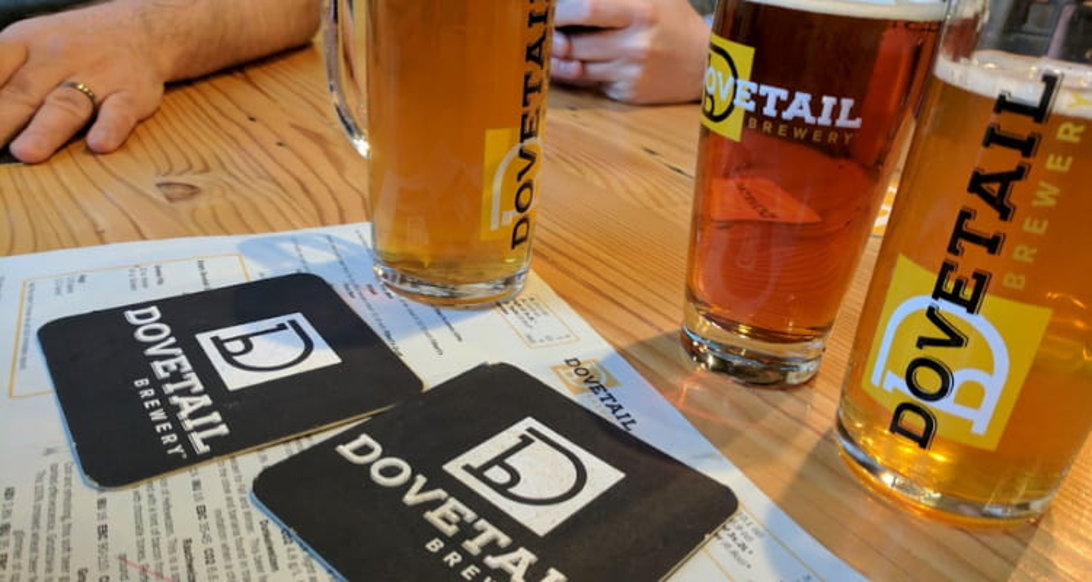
1. Work out how long the black coaster located at (216,374) is.
98mm
